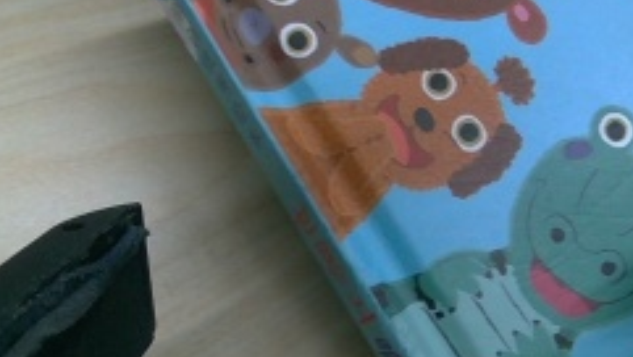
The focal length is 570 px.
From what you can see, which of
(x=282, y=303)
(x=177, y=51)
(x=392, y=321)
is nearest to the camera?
(x=392, y=321)

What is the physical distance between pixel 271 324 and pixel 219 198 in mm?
30

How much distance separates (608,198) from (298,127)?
50 millimetres

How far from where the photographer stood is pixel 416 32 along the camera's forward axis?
8.8 cm

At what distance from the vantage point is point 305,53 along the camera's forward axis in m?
0.087

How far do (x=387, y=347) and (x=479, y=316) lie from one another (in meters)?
0.014

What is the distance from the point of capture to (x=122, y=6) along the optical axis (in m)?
0.149

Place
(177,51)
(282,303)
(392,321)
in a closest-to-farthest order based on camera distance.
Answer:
(392,321)
(282,303)
(177,51)

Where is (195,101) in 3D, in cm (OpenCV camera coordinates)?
(-2.8, -1.8, 13.9)

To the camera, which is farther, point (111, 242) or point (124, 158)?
point (124, 158)

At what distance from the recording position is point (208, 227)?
0.124 metres

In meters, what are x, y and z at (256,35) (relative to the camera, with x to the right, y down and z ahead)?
(-0.009, -0.022, 0.089)

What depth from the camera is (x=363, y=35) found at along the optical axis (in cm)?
8.8

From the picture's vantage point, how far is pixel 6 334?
2.36 inches

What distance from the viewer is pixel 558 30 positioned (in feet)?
0.296

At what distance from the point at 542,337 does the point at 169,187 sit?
82 millimetres

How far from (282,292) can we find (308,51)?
2.14 inches

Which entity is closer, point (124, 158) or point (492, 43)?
point (492, 43)

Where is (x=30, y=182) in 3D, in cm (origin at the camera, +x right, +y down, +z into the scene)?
(-5.7, 0.1, 12.1)

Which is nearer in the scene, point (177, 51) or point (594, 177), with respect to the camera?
point (594, 177)

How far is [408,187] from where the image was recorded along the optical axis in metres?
0.084

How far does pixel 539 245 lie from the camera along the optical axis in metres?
0.083

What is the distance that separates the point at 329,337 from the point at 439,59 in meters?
0.061
